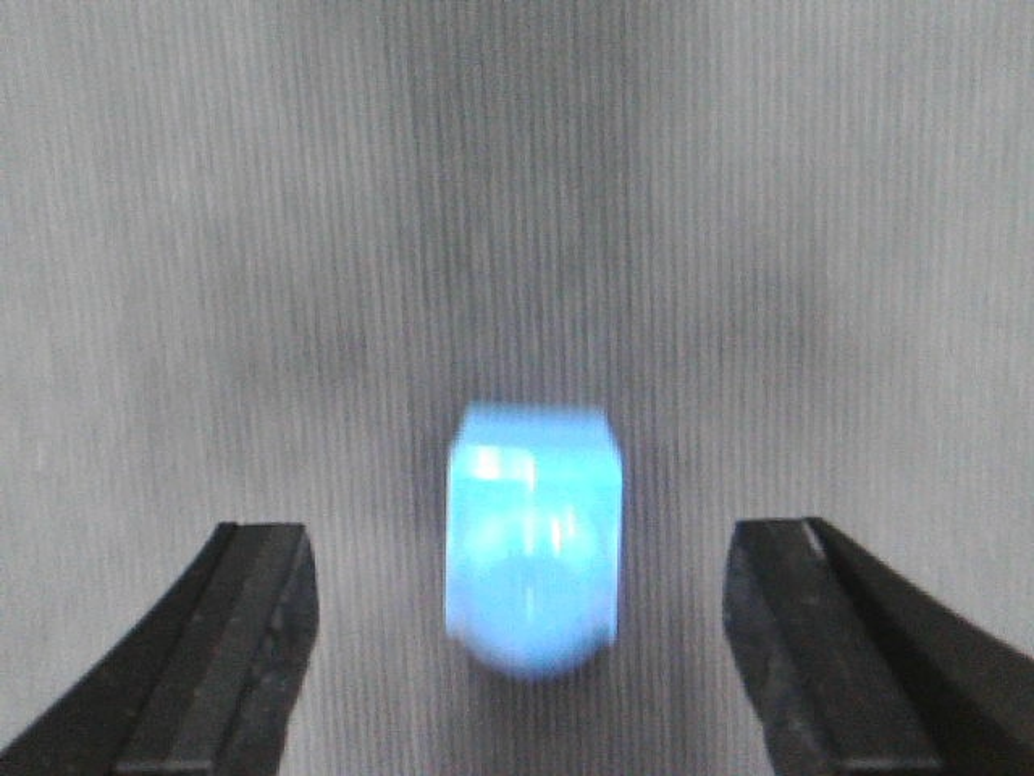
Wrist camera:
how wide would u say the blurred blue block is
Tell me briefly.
The breadth of the blurred blue block is about 3.0 centimeters.
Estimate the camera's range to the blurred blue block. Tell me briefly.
Measured from the camera, the blurred blue block is 13.8 centimeters away.
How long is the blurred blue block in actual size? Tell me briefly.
Lengthwise, the blurred blue block comes in at around 5.5 centimeters.
